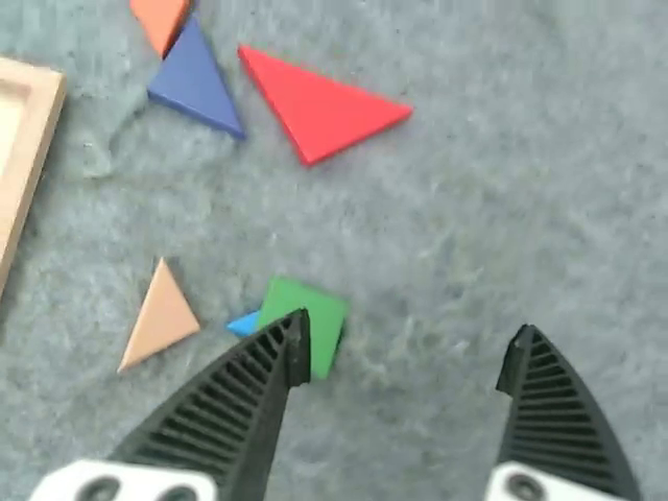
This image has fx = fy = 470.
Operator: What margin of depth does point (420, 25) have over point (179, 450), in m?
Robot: By about 0.200 m.
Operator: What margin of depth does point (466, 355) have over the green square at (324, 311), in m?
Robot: By about 0.032 m.
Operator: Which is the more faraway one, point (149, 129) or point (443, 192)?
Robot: I think point (443, 192).
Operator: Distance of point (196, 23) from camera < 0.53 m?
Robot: yep
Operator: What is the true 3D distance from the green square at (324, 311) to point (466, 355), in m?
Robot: The distance is about 0.081 m.
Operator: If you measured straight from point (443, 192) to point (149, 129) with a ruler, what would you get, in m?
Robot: That's roughly 0.149 m.
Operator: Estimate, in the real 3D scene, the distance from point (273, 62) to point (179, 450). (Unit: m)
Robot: Best guess: 0.202 m.
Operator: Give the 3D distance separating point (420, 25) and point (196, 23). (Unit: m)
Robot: It's about 0.129 m.
